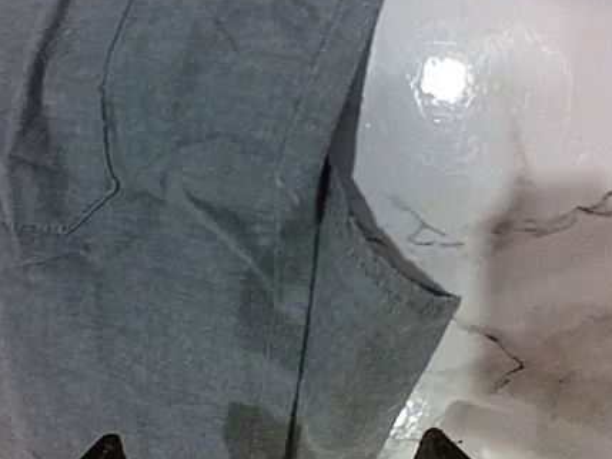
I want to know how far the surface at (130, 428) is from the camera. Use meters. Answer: about 0.134 m
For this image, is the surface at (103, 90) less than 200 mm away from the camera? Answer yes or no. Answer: yes
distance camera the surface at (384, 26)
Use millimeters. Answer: about 113 mm
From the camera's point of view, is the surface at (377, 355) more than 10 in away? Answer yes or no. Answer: no
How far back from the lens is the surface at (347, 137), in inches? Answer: about 4.7 in
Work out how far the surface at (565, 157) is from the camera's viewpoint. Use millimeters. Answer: about 101 mm
